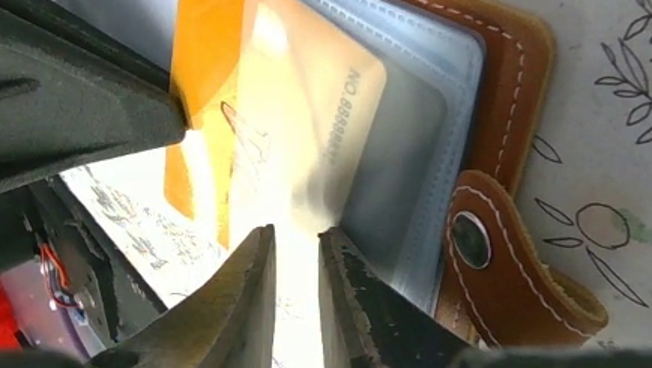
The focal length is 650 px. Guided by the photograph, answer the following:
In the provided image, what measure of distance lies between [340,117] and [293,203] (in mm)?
32

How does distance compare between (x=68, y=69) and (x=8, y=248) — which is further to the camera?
(x=8, y=248)

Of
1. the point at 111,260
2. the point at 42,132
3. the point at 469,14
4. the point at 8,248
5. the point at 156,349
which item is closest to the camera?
the point at 156,349

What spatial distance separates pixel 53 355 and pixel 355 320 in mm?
60

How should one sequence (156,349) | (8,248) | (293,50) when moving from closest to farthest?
1. (156,349)
2. (293,50)
3. (8,248)

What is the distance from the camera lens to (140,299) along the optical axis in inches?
12.72

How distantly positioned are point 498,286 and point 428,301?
0.025 m

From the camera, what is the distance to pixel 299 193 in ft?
0.488

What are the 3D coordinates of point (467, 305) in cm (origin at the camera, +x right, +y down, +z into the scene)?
(2.5, 2.1, 11.6)

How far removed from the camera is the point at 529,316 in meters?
0.105

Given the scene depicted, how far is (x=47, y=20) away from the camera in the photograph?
14.9 cm

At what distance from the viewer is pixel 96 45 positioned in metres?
0.154

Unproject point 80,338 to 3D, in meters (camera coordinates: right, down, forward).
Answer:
(-0.175, 0.110, 0.457)

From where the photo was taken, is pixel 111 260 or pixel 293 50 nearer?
pixel 293 50

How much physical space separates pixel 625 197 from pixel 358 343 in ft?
0.153

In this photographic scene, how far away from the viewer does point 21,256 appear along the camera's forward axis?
1.254 ft

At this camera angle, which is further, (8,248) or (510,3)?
(8,248)

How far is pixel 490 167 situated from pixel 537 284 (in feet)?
0.067

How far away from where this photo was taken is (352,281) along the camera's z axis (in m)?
0.106

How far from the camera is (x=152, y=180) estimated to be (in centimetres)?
24.3

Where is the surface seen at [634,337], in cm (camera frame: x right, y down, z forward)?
(4.9, 2.5, 10.7)

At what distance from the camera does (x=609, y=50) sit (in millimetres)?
89
